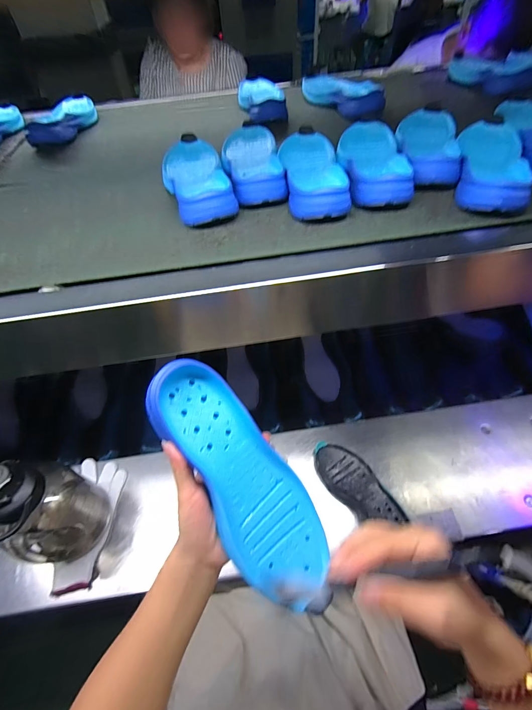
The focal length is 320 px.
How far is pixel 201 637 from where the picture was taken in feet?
1.634

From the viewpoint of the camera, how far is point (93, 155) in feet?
2.081

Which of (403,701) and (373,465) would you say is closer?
(403,701)

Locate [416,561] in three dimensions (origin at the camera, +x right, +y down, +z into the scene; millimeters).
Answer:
(112, 154, 238)

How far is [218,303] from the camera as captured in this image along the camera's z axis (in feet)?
3.027

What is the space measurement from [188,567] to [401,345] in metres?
0.758

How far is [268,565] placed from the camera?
29.9cm

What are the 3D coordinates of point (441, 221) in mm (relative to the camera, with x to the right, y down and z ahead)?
(226, -172, 412)

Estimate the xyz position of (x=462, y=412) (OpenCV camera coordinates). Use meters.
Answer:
(0.418, 0.122, 0.682)

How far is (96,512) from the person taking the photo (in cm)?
55.3

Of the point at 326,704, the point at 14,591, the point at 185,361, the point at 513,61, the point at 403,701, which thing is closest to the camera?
the point at 185,361

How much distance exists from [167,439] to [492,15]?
139.0 cm

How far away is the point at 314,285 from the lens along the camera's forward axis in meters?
0.860

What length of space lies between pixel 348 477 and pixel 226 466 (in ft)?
1.198

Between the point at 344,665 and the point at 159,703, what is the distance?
258 millimetres

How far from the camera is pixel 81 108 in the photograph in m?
0.748

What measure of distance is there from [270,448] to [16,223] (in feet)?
1.650

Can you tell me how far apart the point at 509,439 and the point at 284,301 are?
1.901ft

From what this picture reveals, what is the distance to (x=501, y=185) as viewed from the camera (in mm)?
388

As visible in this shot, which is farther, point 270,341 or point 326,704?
point 270,341

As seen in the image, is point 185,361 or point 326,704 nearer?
point 185,361

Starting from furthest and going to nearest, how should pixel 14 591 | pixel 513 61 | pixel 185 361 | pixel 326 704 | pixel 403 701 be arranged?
pixel 513 61 → pixel 14 591 → pixel 403 701 → pixel 326 704 → pixel 185 361

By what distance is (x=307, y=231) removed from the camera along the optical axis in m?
0.414
